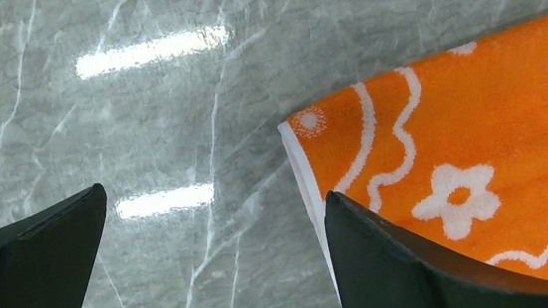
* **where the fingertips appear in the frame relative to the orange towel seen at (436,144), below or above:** below
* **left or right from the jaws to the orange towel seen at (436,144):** right
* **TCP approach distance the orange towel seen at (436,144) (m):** 0.069
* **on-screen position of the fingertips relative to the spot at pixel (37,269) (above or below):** above
